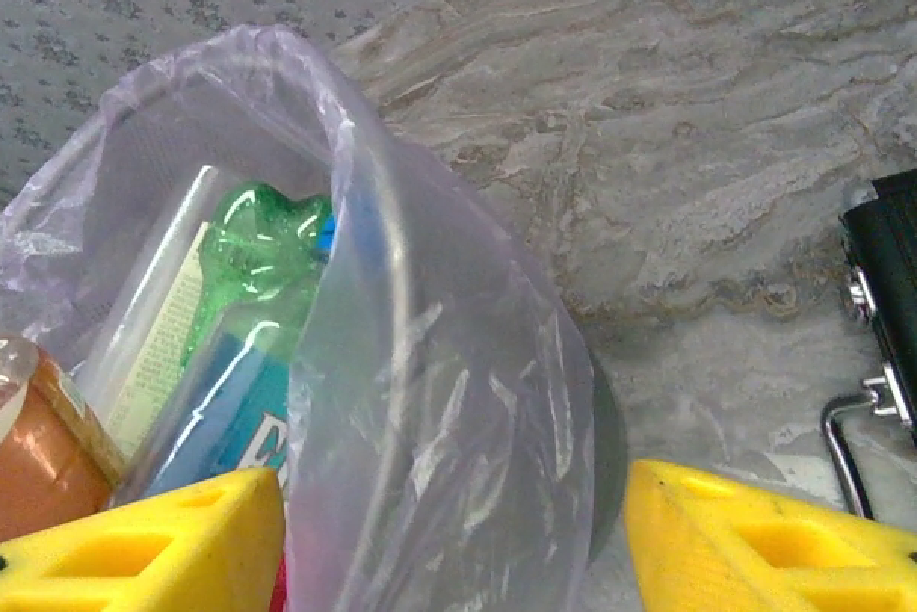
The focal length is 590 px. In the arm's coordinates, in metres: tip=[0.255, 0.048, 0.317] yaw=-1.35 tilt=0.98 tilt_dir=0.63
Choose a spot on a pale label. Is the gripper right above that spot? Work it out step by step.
Pale label: pixel (166, 337)
Spot straight below the gripper: (574, 504)
Offset right in the image ≈ -0.155 m
Offset up in the image ≈ 0.064 m
Image right, in the arm's axes = (cos(yaw), sin(yaw)) = (cos(-1.35), sin(-1.35)) = (0.219, -0.976)
Image up, in the arm's axes = (-sin(yaw), cos(yaw)) = (0.976, 0.219)
Move = offset right · image right + offset up · image up = -0.155 · (0.219, -0.976) + 0.064 · (0.976, 0.219) = (0.029, 0.165) m
New position = tip + move = (0.255, 0.048) + (0.029, 0.165) = (0.284, 0.213) m
Distance to move = √(0.029² + 0.165²) = 0.168 m
Lined up (within 0.02 m)? 0.168 ≥ 0.02, so no
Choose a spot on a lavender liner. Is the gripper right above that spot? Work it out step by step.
Lavender liner: pixel (417, 435)
Spot straight below the gripper: (574, 504)
Offset right in the image ≈ -0.022 m
Offset up in the image ≈ 0.013 m
Image right, in the arm's axes = (cos(yaw), sin(yaw)) = (cos(-1.35), sin(-1.35)) = (0.219, -0.976)
Image up, in the arm's axes = (-sin(yaw), cos(yaw)) = (0.976, 0.219)
Move = offset right · image right + offset up · image up = -0.022 · (0.219, -0.976) + 0.013 · (0.976, 0.219) = (0.008, 0.024) m
New position = tip + move = (0.255, 0.048) + (0.008, 0.024) = (0.263, 0.072) m
Distance to move = √(0.008² + 0.024²) = 0.025 m
Lined up (within 0.02 m)? 0.025 ≥ 0.02, so no
